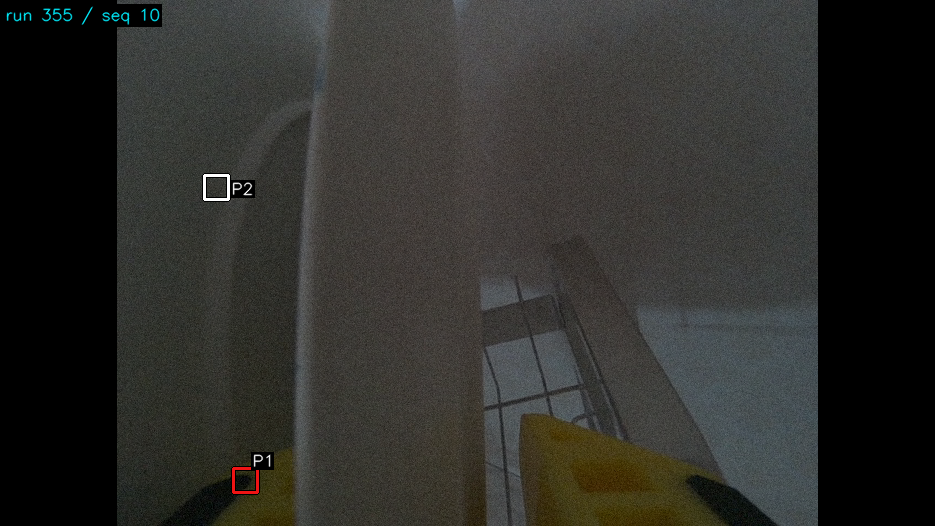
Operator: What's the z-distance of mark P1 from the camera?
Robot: approx. 6.3 cm
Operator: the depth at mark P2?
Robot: approx. 8.8 cm
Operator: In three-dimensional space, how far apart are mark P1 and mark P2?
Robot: approx. 5.7 cm
